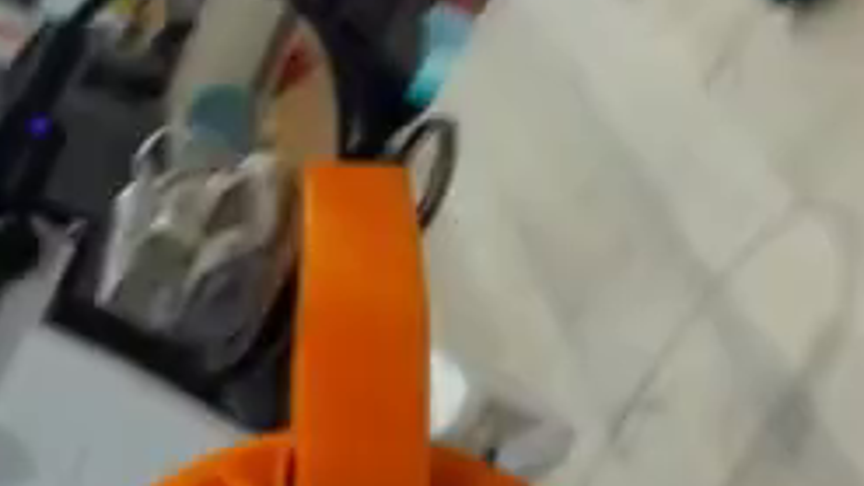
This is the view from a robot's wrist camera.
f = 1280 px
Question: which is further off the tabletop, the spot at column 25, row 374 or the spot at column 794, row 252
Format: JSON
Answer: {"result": "spot at column 25, row 374"}

